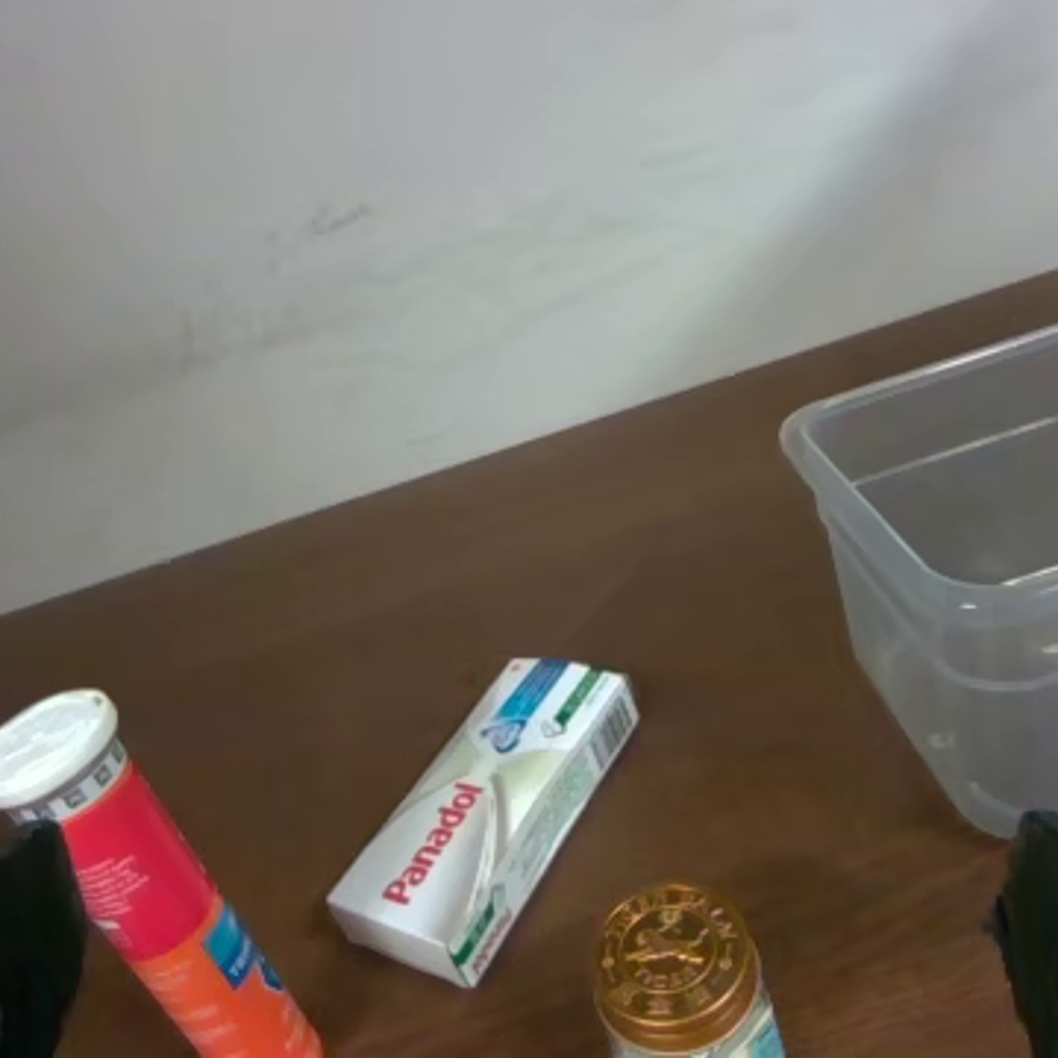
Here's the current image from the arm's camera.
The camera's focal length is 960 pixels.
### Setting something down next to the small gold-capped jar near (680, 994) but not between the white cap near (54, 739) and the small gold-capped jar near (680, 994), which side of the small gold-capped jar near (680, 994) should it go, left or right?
right

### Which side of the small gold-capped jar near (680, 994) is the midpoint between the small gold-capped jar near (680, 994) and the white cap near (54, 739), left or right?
left

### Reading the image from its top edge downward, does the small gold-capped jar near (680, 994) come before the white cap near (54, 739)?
no

